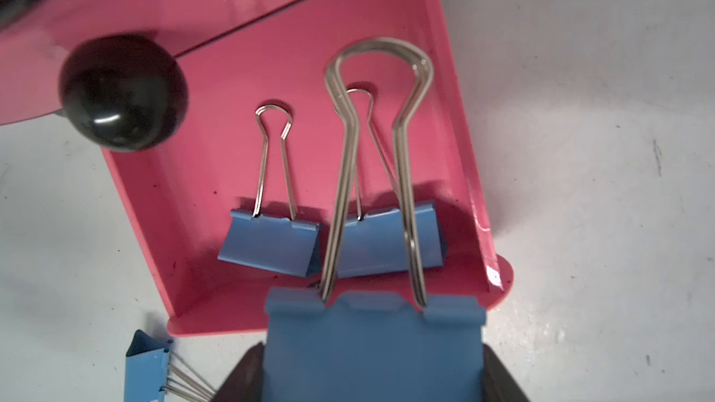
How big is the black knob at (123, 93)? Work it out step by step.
Real size ≈ 2.7 cm
Endpoints: (123, 35), (123, 150)
Size in the image = 150 - 35 = 115 px
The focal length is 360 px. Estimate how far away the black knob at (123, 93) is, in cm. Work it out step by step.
Depth = focal length · real size / size in the image = 360 · 2.7 / 115 = 8.5 cm
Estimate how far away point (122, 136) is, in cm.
9.2
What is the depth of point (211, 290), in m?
0.203
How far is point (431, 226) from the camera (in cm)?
15.7
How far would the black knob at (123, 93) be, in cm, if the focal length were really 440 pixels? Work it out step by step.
Depth = focal length · real size / size in the image = 440 · 2.7 / 115 = 10.3 cm
